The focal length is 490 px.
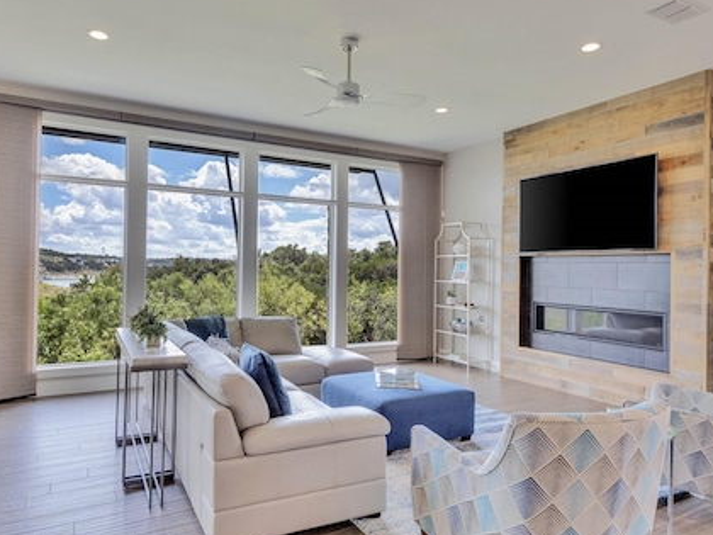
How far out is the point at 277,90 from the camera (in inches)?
187

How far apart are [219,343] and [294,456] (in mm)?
2279

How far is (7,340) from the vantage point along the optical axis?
454 centimetres

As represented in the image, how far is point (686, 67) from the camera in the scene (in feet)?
14.1

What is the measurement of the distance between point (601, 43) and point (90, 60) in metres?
4.10

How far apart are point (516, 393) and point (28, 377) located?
5.03 metres

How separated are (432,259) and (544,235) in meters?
1.81

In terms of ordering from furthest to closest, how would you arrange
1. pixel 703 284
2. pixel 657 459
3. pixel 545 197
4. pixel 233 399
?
1. pixel 545 197
2. pixel 703 284
3. pixel 233 399
4. pixel 657 459

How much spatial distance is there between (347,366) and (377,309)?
7.55 ft

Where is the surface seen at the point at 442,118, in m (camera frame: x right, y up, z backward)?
(0.97, 1.71, -5.68)

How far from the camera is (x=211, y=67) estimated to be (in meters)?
4.18

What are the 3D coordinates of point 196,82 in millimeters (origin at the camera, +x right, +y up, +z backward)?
(-1513, 1736, -4529)

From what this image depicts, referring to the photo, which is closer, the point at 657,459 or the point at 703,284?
the point at 657,459

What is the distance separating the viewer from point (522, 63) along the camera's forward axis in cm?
419

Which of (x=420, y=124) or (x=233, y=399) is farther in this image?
(x=420, y=124)

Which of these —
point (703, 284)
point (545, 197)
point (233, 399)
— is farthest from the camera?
point (545, 197)

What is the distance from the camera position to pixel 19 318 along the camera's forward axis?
4.61 metres

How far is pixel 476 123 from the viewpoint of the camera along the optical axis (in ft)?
19.4

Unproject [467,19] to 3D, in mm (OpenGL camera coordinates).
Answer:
(759, 1709, -3431)

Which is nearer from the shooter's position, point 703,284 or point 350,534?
point 350,534

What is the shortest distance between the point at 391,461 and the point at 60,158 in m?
4.44

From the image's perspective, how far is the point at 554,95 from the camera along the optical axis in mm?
4974

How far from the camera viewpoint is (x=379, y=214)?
7.06 m
